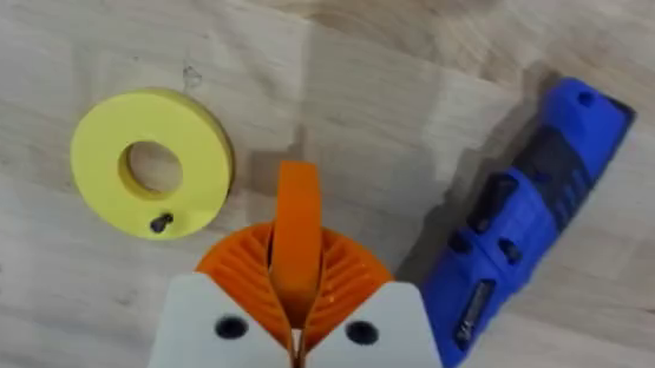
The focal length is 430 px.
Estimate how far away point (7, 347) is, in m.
0.324
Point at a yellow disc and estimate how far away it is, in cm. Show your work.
Position in the image: (150, 113)
Edges: (78, 187), (226, 143)
Apparent span = √((226 - 78)² + (187 - 143)²) = 154 px
True span ≈ 9.0 cm
Distance from the camera = focal length × true span / apparent span = 430 × 9.0 / 154 = 25.1 cm
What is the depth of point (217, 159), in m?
0.240
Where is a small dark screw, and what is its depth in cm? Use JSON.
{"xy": [163, 219], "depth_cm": 24.9}
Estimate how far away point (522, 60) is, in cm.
23.1
